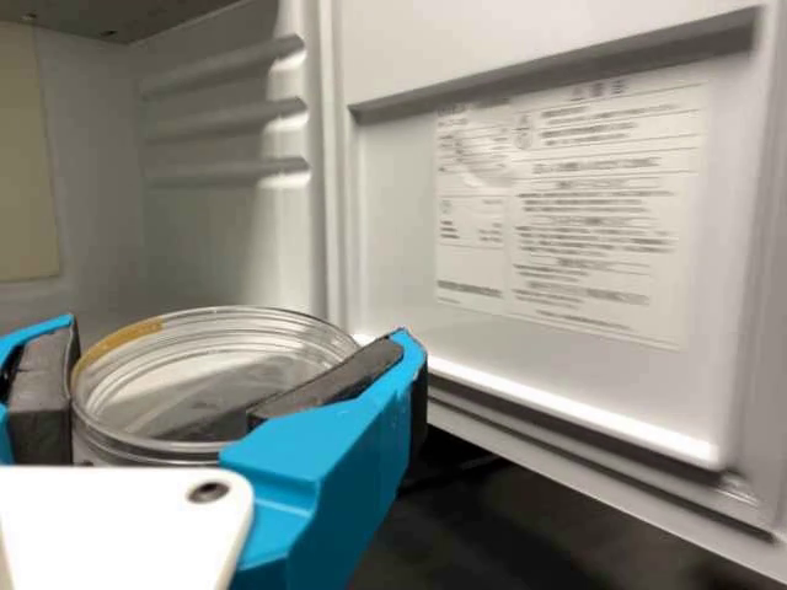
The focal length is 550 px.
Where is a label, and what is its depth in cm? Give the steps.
Pixel: (569, 183)
Endpoints: (551, 325), (574, 85)
Apparent span = sqrt((574 - 551)^2 + (325 - 85)^2) = 241 px
Physical span ≈ 11.5 cm
Depth = focal length * physical span / apparent span = 550 * 11.5 / 241 = 26.2 cm
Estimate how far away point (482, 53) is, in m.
0.290
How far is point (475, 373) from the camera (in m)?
0.327
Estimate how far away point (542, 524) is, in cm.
32.3
